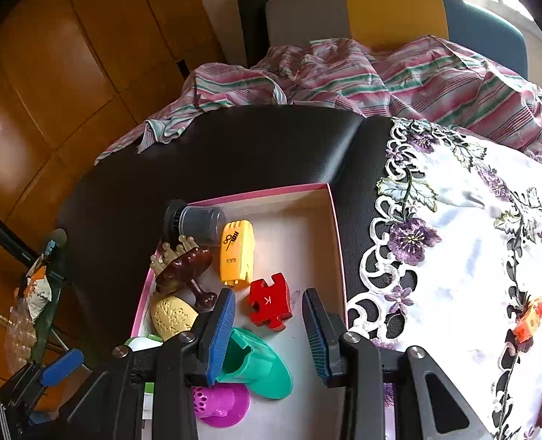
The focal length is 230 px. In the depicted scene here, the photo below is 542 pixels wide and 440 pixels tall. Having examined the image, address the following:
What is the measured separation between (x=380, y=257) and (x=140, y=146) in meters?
0.623

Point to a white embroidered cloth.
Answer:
[468, 271]

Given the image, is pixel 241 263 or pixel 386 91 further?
pixel 386 91

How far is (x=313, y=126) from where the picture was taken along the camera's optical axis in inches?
14.70

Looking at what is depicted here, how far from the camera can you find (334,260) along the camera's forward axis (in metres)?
0.198

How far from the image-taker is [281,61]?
2.241 ft

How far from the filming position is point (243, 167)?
343mm

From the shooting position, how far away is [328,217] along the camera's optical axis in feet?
0.748

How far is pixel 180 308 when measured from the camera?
18.0 cm

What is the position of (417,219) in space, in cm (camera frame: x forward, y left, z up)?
(20.6, -15.7, 0.3)

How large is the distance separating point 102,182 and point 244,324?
2.029ft

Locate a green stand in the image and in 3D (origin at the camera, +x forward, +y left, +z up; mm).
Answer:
[255, 363], at (119, 9, -88)

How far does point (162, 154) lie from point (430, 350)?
0.578 metres

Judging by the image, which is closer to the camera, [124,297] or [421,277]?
[421,277]

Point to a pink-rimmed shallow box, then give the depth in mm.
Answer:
(266, 192), 241 mm

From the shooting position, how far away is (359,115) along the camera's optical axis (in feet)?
1.239

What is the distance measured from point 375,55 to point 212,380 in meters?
0.859

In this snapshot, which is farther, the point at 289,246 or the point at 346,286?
the point at 289,246

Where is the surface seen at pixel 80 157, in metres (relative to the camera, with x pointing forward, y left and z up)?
(0.676, 0.803, 0.282)

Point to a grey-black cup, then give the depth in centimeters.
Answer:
(196,221), 22.1 centimeters

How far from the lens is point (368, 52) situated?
0.554m
